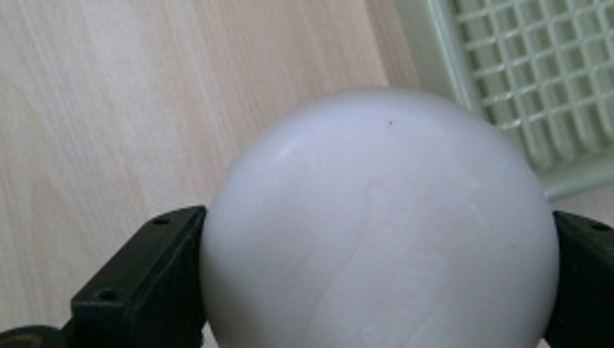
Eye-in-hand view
Q: distance between the point at (79,335) and the point at (502,21), in inches? Number only. 6.3
Estimate the true distance between the point at (131,65) and the point at (505,42). Use inches. Number only. 5.3
Find the real distance, not the image one, between the point at (457,170) and the point at (5,53). Use inches. Number only. 7.4
